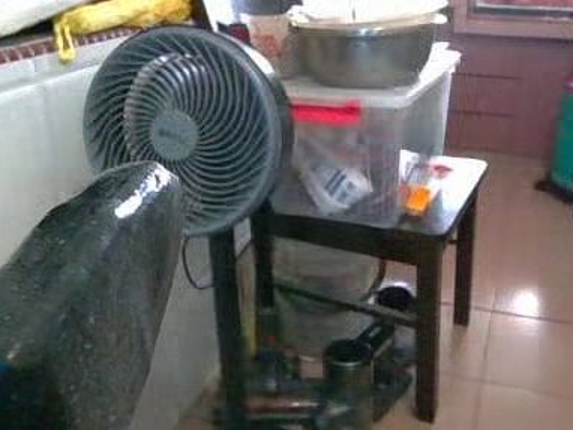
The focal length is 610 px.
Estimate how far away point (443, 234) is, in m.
1.032
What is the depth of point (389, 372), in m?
1.210
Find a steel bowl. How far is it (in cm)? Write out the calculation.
Location: (351, 56)
Endpoints: (296, 60), (429, 50)
Span in pixels = sqrt((429 - 296)^2 + (60 - 50)^2) = 133 px
Real span: about 23.0 cm
Depth = focal length * real span / span in pixels = 610 * 23.0 / 133 = 105.5 cm
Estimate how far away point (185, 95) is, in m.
0.711
